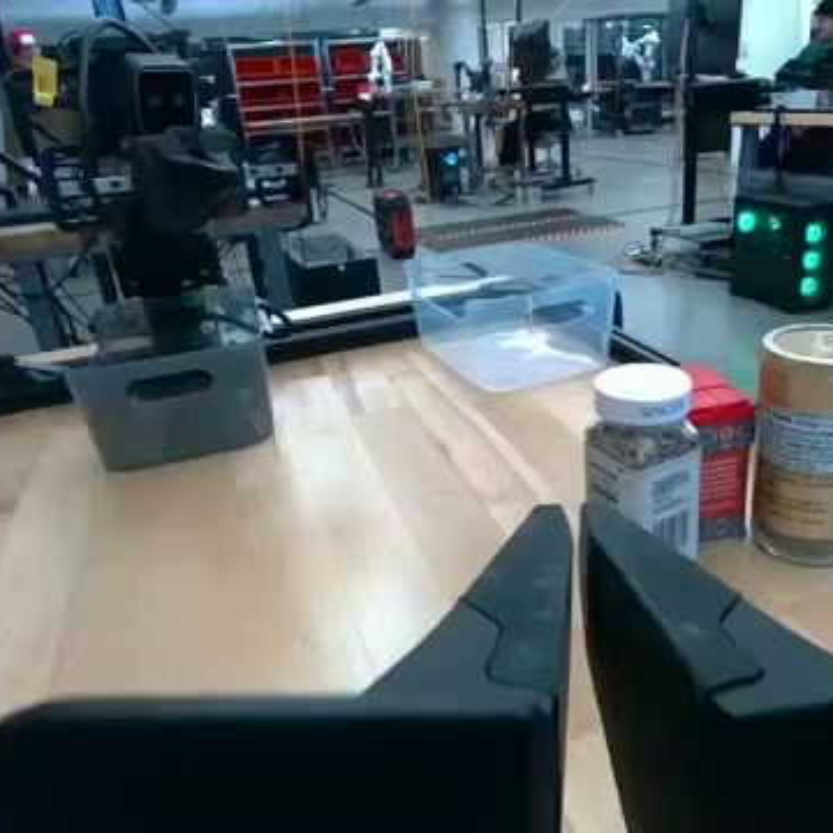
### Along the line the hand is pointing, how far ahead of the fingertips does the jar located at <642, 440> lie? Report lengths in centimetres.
20.9 centimetres or so.

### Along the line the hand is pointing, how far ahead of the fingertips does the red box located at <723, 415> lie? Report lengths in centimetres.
25.4 centimetres or so.

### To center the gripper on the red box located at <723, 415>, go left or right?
It's right for the red box located at <723, 415>.

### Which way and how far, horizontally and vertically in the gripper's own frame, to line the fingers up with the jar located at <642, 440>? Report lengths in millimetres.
Aligning the claw with the jar located at <642, 440> in the end effector's frame takes 53 millimetres right and 68 millimetres down.

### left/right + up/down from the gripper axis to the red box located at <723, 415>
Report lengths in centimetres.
The gripper should go 10.1 centimetres right and 7.2 centimetres down.

